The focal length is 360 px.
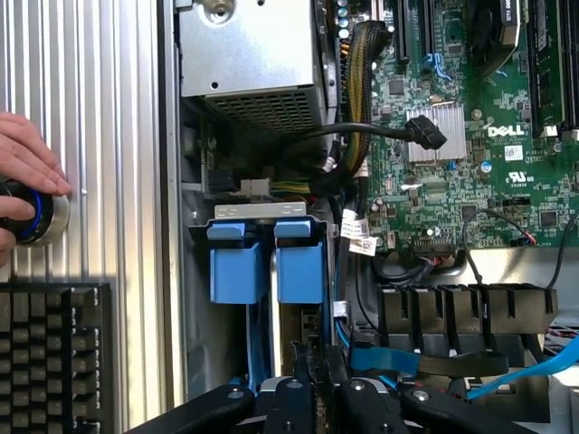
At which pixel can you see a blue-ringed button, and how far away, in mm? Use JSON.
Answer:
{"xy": [36, 217], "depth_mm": 332}

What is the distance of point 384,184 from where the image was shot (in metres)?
0.30

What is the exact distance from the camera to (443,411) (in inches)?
3.61

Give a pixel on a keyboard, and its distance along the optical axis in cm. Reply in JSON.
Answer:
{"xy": [54, 353], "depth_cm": 32.3}

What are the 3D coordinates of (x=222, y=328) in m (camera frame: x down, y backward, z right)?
(0.065, -0.213, -0.040)

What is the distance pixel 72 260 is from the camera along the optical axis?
361 millimetres

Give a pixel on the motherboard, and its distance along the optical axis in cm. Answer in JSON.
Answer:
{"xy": [470, 145], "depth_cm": 28.6}

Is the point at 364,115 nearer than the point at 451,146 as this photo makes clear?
Yes

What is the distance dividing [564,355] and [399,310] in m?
0.08

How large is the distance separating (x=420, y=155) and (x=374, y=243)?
0.311ft

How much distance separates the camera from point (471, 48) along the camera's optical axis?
0.27 meters

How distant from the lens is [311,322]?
17.0 cm

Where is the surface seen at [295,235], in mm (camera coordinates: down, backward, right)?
(7, -163, 3)

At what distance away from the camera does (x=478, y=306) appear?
0.698 ft

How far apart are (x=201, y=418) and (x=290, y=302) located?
8.1cm

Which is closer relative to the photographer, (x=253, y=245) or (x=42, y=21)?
(x=253, y=245)

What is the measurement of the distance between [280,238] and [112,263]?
0.26 meters

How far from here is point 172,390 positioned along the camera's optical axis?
6.26 inches

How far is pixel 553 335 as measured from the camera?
248 mm

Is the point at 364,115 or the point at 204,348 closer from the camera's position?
the point at 204,348
